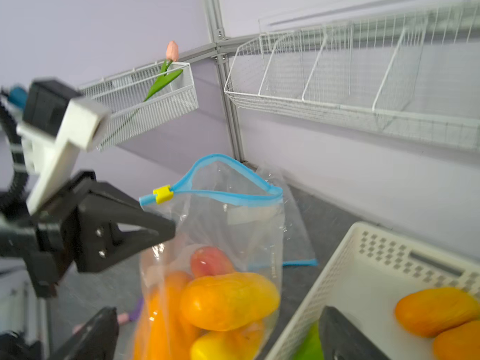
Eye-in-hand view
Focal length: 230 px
Hey, is the mango at (227,300) within 76 mm of your fingertips right now? Return a boolean.

False

